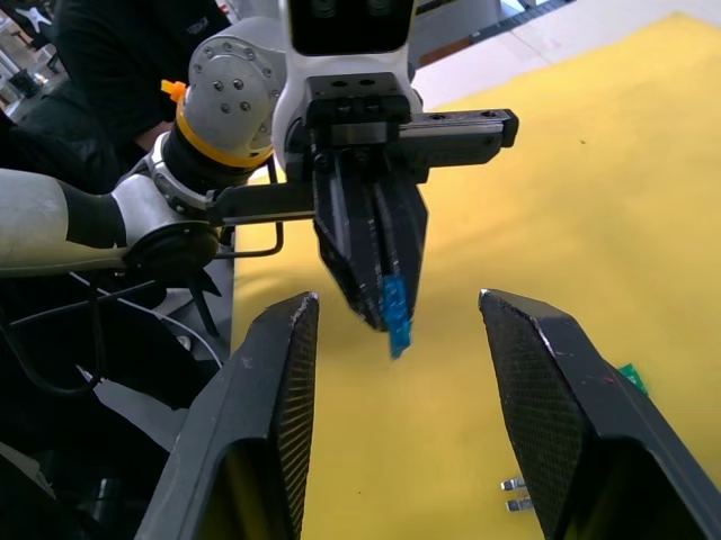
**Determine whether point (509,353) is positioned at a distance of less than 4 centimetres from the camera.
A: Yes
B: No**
B

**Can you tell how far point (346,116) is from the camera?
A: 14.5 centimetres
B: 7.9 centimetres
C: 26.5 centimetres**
A

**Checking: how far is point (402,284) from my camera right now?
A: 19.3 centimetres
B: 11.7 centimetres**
B

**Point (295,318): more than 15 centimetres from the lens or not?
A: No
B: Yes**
A

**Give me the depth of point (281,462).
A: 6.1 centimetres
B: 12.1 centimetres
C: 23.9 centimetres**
A

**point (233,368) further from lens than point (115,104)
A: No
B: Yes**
A

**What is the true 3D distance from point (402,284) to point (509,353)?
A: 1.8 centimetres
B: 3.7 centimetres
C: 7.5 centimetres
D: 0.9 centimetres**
B

